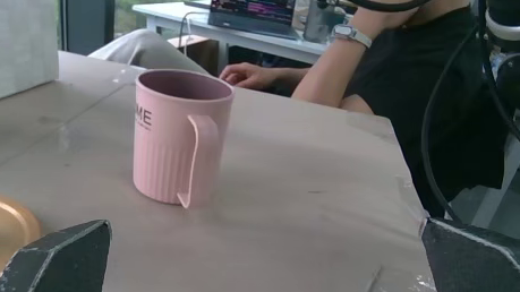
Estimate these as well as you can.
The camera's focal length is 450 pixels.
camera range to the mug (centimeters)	34
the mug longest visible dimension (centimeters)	11
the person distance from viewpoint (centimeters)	82
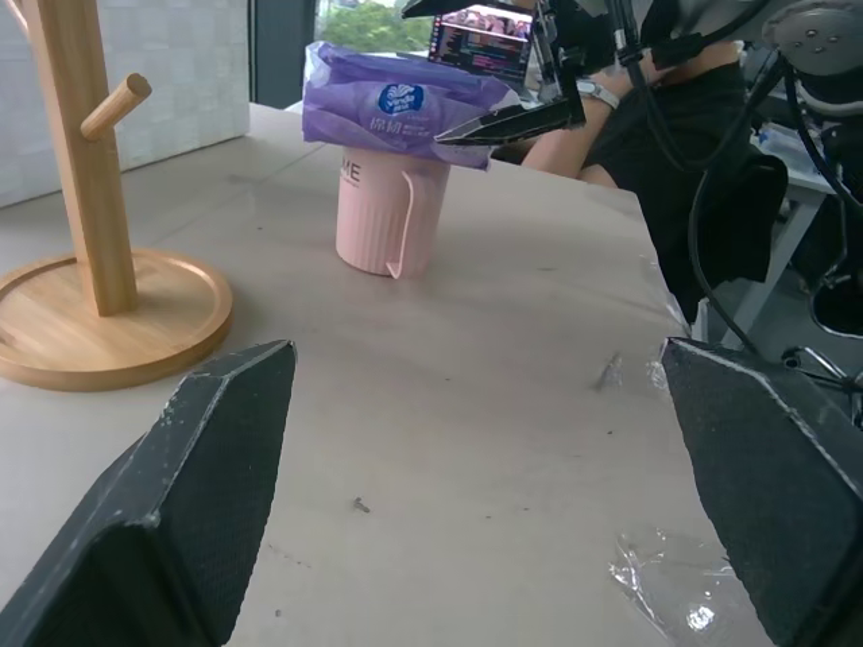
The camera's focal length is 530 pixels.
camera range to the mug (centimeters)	36
